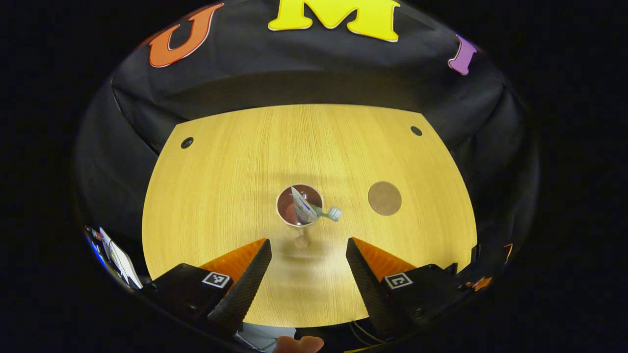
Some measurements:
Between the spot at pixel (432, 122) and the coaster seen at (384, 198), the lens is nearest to the coaster seen at (384, 198).
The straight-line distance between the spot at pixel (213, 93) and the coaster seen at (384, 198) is 0.61 m.
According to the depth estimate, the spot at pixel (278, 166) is 0.35 m from the camera.
